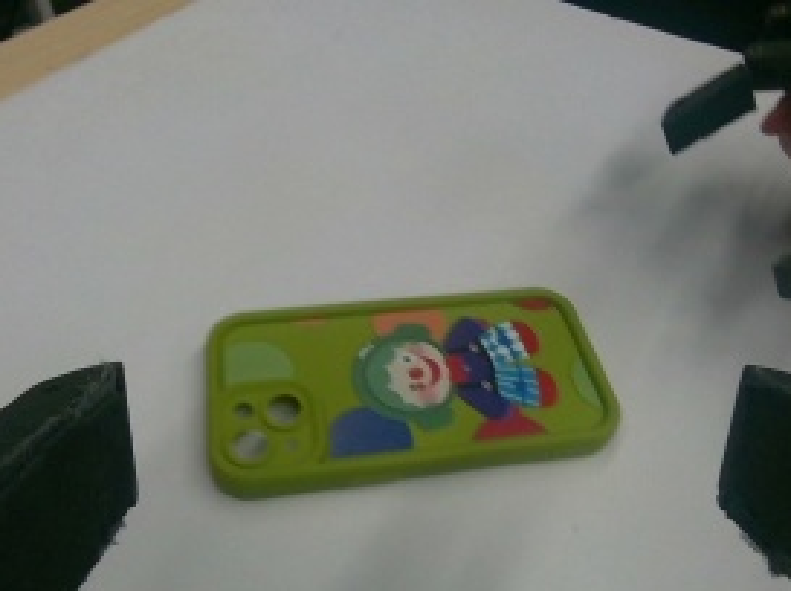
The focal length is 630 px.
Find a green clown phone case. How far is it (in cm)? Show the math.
Pixel: (369, 392)
Endpoints: (209, 411), (597, 360)
Span in the image = √((597 - 209)² + (411 - 360)²) = 391 px
True span ≈ 15.0 cm
Depth = focal length · true span / span in the image = 630 · 15.0 / 391 = 24.2 cm
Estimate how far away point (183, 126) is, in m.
0.35
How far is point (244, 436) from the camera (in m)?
0.22
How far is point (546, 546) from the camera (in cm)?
21.4
